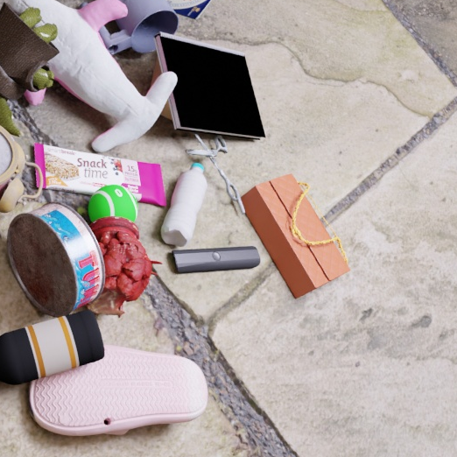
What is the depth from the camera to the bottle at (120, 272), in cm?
100.8
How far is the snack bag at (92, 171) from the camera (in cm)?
110.7
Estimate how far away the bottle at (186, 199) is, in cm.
113.5
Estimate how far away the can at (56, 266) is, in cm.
94.3
